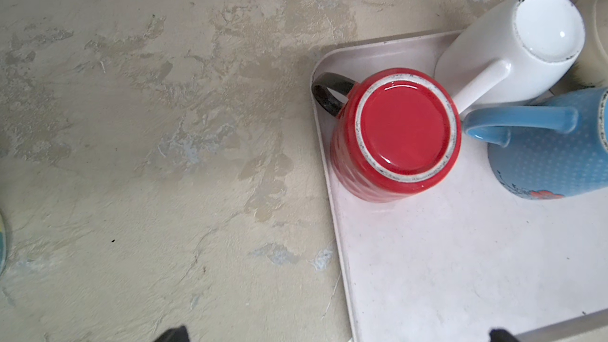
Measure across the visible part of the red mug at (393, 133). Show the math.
Actual size ~ 7.6 cm
Edges: (375, 74), (412, 194)
Size in pixels = sqrt((412 - 375)**2 + (194 - 74)**2) = 126 px
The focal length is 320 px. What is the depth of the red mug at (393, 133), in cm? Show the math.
Distance = focal length * actual size / size in pixels = 320 * 7.6 / 126 = 19.3 cm
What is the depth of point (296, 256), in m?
0.270
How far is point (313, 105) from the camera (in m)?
0.286
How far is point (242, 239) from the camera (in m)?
0.269
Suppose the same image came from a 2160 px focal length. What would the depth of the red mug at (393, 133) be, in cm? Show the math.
Distance = focal length * actual size / size in pixels = 2160 * 7.6 / 126 = 130.3 cm
